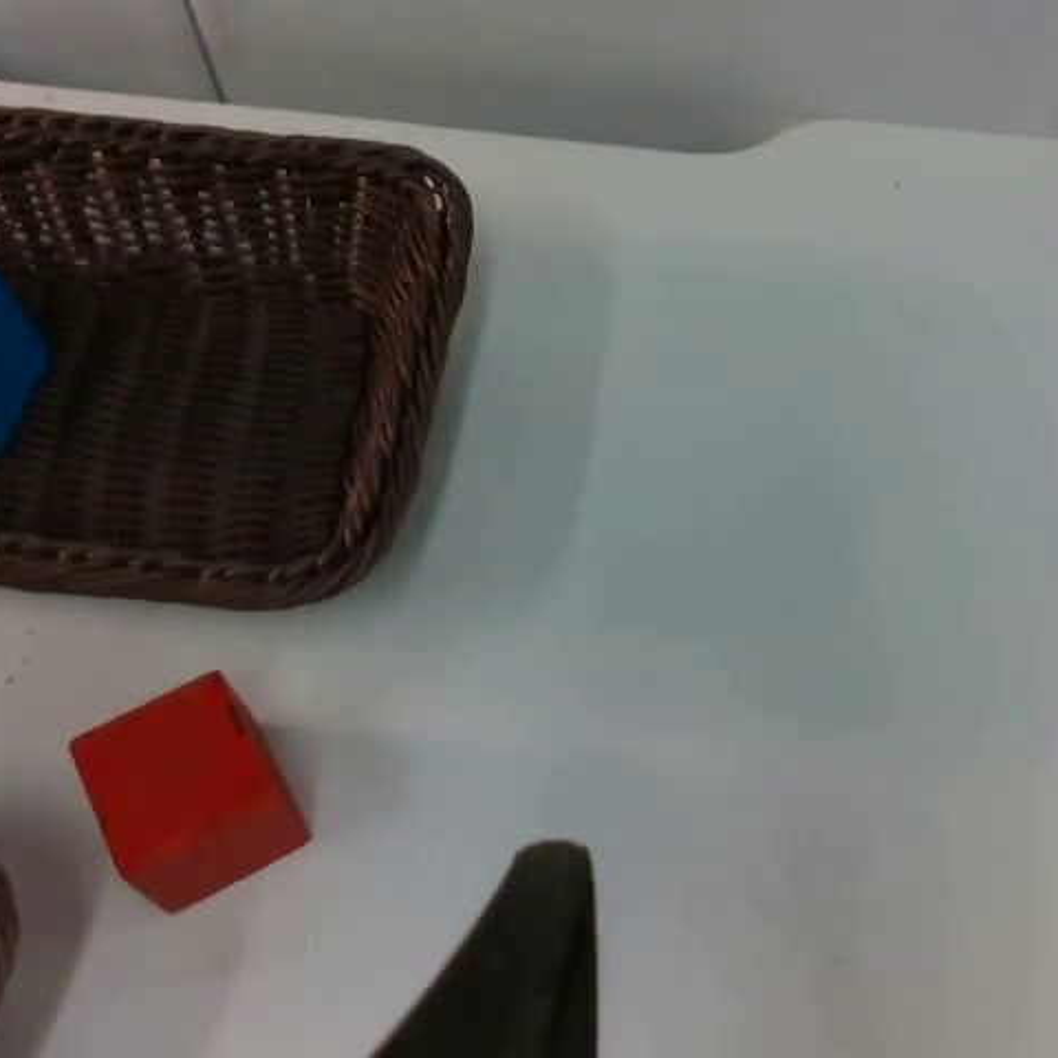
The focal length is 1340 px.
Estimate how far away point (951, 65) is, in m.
0.572
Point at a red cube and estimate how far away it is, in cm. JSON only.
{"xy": [188, 794], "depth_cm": 40.6}
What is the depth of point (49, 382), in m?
0.520
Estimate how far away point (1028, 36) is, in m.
0.553
